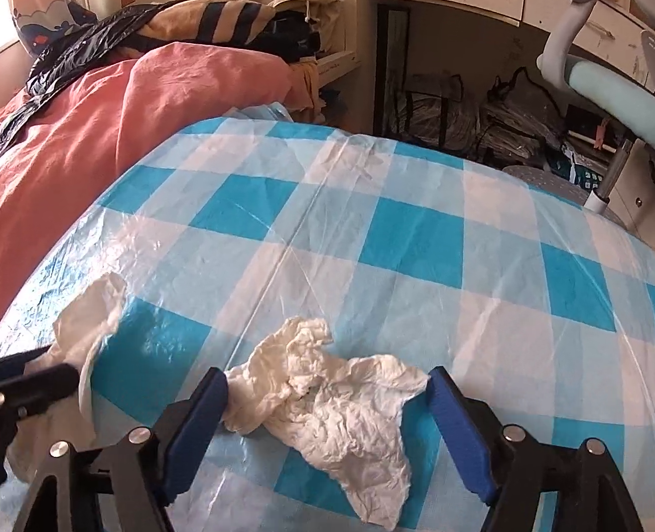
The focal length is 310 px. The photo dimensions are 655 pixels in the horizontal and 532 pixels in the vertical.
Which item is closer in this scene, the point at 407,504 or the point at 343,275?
the point at 407,504

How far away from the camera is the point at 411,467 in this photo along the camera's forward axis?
95 millimetres

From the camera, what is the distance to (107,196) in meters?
0.212

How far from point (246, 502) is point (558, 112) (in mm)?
1519

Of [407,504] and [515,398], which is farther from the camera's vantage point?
[515,398]

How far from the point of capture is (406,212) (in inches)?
7.22

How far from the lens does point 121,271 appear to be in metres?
0.160

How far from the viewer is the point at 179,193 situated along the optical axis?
0.205m

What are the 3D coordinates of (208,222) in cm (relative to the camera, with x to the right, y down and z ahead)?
(-7.4, -2.8, 18.3)

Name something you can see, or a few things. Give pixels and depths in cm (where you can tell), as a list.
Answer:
- tabletop (427, 238): 16.9 cm
- crumpled tissue (332, 409): 10.7 cm
- pink bed cover (76, 148)

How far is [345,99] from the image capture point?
84.1 cm

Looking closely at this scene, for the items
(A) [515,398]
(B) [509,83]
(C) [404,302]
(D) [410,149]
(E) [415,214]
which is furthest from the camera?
(B) [509,83]

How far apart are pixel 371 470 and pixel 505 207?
185mm

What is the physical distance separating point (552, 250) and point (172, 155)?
0.312 meters

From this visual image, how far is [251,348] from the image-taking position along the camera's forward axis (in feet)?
0.422

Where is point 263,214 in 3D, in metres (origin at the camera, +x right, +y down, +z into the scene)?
(-0.039, -0.032, 0.185)

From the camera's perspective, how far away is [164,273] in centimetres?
15.7

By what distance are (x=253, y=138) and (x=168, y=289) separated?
6.33 inches
